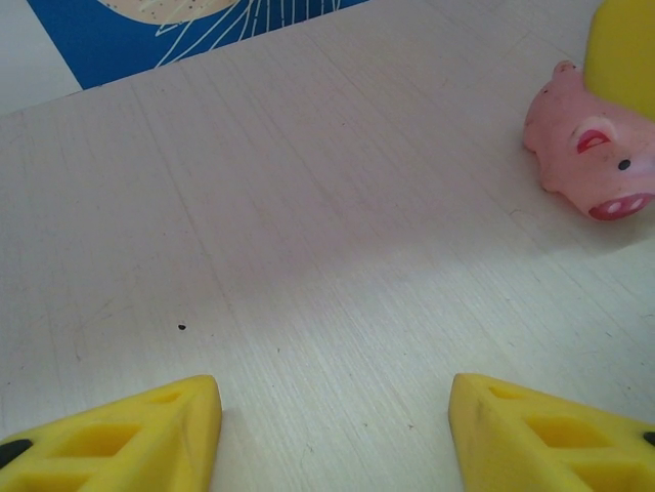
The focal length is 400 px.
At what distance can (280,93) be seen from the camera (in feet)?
0.524

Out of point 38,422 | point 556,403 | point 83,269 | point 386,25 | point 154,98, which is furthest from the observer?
point 386,25

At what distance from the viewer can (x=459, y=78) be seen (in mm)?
162

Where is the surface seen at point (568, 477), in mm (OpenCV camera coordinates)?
(32, 31, 54)

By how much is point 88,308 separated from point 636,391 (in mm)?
144

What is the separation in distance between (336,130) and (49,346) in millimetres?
111

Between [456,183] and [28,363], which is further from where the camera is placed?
[456,183]

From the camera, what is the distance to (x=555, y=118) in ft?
0.391

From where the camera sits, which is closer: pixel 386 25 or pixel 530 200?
pixel 530 200

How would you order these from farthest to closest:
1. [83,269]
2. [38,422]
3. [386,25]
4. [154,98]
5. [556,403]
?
1. [386,25]
2. [154,98]
3. [83,269]
4. [38,422]
5. [556,403]

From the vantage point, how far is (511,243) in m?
0.120

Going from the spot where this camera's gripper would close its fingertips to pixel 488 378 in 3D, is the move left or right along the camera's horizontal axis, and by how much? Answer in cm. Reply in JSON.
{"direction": "right", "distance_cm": 3.3}

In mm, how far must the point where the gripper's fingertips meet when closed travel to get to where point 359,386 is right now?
8

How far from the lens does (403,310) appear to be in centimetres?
10.9

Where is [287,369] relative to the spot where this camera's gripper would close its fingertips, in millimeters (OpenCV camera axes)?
(-12, -4, 8)

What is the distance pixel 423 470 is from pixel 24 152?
0.547 feet

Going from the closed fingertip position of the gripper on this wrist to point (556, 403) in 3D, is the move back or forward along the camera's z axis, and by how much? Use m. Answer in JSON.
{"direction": "back", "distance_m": 0.019}

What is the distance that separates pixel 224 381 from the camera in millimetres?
100

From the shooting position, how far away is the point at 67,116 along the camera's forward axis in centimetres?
15.6

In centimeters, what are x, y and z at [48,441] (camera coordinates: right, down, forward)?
(-4.5, 3.1, 6.4)

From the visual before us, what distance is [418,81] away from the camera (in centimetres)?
16.2

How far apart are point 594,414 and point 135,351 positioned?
0.103m

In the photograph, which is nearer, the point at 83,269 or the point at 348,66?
the point at 83,269

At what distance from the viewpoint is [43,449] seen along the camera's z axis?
6.2cm

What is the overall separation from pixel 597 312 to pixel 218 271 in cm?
10.5

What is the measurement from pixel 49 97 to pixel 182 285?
0.324m

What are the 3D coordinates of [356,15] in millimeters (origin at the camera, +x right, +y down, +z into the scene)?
(14, -109, 189)
